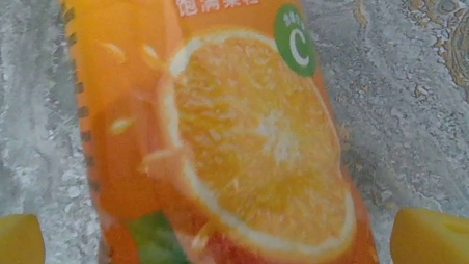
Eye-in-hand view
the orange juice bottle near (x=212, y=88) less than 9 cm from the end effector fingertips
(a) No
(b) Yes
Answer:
b
